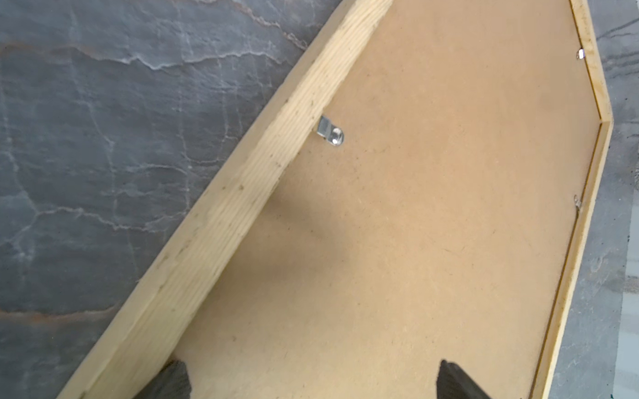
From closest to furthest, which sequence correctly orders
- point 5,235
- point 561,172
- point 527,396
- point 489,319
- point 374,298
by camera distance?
point 5,235
point 374,298
point 489,319
point 527,396
point 561,172

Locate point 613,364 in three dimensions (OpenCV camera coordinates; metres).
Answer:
(0.476, 0.252, 0.509)

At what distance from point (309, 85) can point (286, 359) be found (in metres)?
0.108

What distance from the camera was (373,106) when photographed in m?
0.148

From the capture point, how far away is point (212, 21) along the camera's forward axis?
0.112 meters

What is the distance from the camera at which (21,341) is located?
8.4cm

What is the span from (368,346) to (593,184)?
14.55 inches

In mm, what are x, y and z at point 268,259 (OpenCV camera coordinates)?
(-21, 23, 123)

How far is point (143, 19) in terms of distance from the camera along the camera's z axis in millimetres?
99

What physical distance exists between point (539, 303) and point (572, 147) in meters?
0.161

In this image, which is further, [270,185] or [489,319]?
[489,319]

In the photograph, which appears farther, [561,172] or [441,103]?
[561,172]

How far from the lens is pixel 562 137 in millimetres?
307

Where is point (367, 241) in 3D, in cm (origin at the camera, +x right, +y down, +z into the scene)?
(2.3, 1.9, 15.1)

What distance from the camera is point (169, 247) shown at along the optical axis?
0.340 feet

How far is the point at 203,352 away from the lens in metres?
0.110

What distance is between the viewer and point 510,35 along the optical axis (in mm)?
228

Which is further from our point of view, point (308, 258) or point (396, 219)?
point (396, 219)

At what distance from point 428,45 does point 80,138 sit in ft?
0.544

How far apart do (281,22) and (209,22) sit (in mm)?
31

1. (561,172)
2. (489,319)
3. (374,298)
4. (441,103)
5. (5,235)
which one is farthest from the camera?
(561,172)

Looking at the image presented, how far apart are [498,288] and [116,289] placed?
243mm

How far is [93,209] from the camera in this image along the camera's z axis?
0.093m
